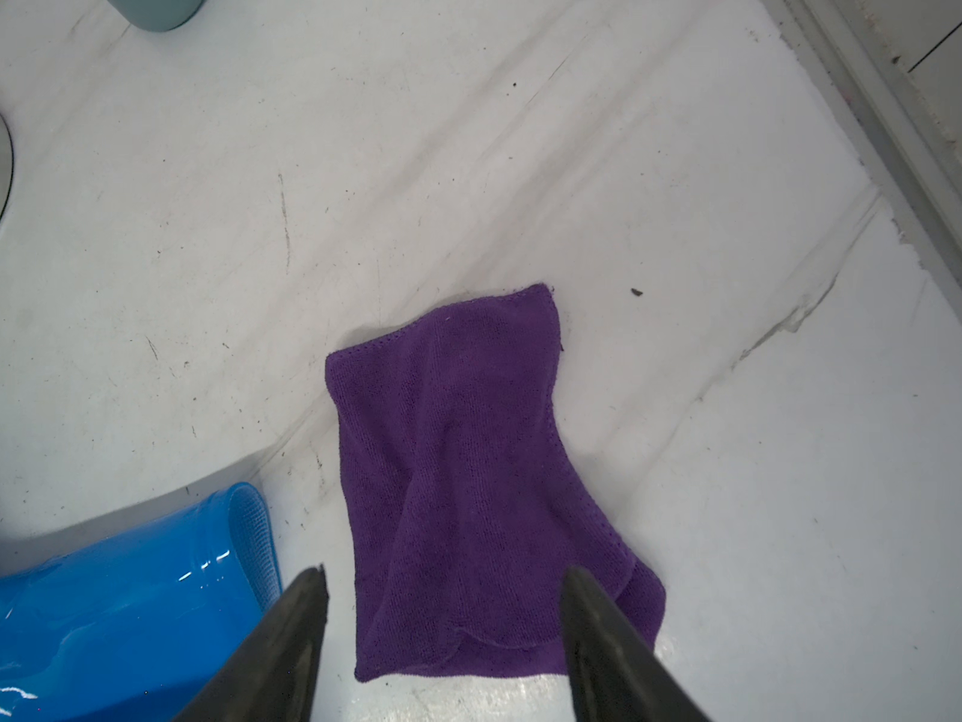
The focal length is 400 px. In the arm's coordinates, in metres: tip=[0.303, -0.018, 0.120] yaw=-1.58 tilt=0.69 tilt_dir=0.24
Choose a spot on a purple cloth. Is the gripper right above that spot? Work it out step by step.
Purple cloth: pixel (457, 469)
Going straight down, the gripper lands at: (485, 525)
Offset right in the picture ≈ -0.013 m
Offset up in the picture ≈ 0.022 m
Picture right, in the arm's axes = (cos(yaw), sin(yaw)) = (cos(-1.58), sin(-1.58)) = (-0.009, -1.000)
Picture up, in the arm's axes = (-sin(yaw), cos(yaw)) = (1.000, -0.009)
Move = offset right × picture right + offset up × picture up = -0.013 × (-0.009, -1.000) + 0.022 × (1.000, -0.009) = (0.022, 0.013) m
Target = tip + move = (0.303, -0.018) + (0.022, 0.013) = (0.325, -0.005) m
Distance to move = √(0.022² + 0.013²) = 0.026 m
Lined up (within 0.02 m)? 0.026 ≥ 0.02, so no
